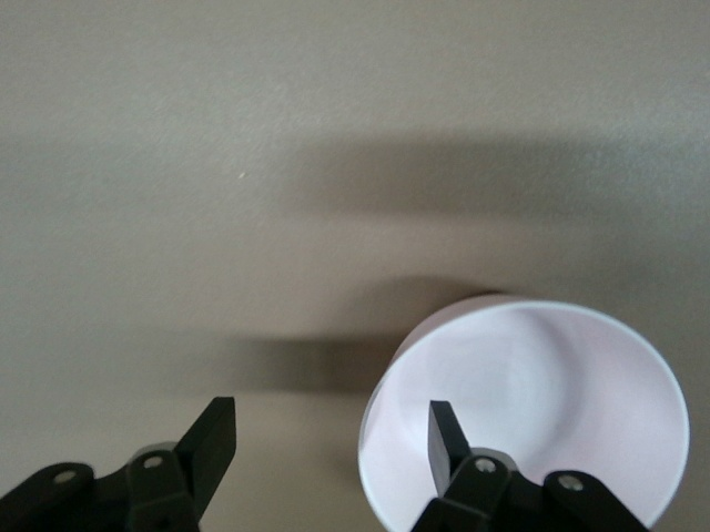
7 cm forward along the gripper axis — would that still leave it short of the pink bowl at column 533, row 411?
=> No.
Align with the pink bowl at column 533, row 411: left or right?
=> Relative to my fingers, the pink bowl at column 533, row 411 is on my right.
